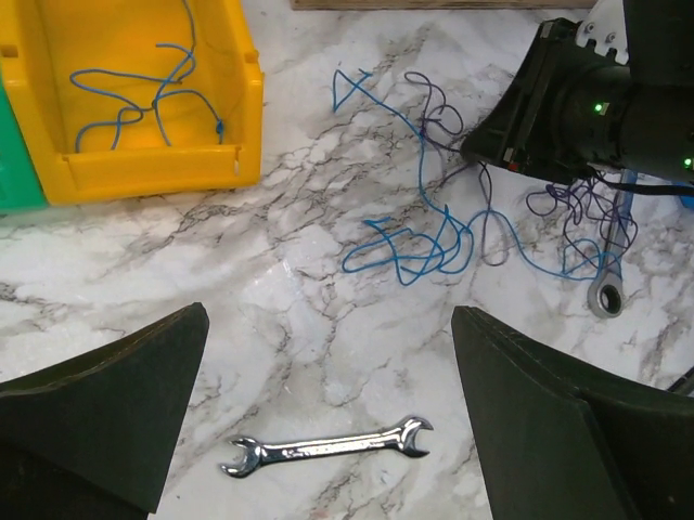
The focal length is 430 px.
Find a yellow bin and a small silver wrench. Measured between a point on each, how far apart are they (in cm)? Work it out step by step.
Yellow bin: at (51, 38), depth: about 27.3 cm
Small silver wrench: at (398, 438), depth: about 30.5 cm
Offset across the image: about 35.5 cm
Depth offset = 30.5 - 27.3 = 3.2 cm
Distance = sqrt(offset across the image^2 + depth offset^2) = sqrt(35.5^2 + 3.2^2) = 35.6 cm
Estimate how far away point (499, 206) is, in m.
0.391
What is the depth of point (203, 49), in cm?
30.7
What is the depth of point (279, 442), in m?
0.276
